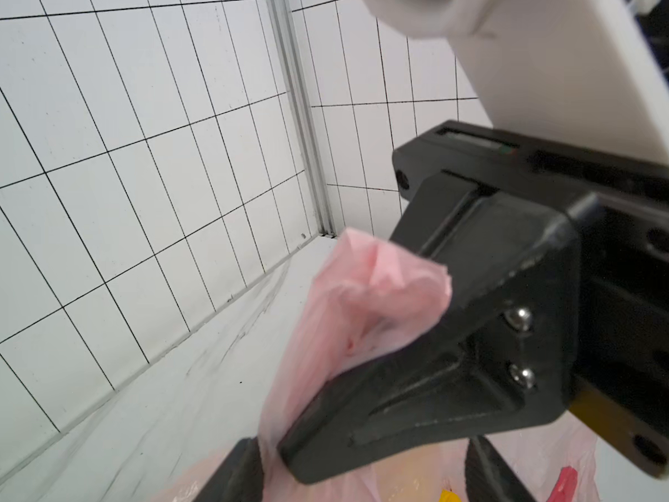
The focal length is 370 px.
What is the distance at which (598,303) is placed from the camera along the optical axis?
0.091 meters

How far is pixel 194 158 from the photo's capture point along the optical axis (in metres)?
0.642

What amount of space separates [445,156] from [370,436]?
0.077 meters

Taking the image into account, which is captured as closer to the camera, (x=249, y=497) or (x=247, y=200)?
(x=249, y=497)

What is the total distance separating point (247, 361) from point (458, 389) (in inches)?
18.98

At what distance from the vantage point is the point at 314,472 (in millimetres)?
91

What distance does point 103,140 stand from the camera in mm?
533

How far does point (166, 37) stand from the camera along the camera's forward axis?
0.575 m

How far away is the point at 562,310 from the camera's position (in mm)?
88

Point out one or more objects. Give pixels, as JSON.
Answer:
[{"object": "plastic bag", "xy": [354, 321]}]

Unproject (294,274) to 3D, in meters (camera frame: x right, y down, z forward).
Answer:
(-0.074, 0.041, 0.721)

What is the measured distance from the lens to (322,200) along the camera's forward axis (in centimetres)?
88.0

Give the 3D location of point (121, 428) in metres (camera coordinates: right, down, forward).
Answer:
(-0.267, 0.209, 0.487)

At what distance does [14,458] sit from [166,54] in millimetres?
549

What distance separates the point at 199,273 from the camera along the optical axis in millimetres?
684

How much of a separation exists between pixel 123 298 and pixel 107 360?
0.090 metres

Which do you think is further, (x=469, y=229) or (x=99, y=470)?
(x=99, y=470)

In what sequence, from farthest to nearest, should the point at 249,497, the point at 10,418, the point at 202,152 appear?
the point at 202,152, the point at 10,418, the point at 249,497
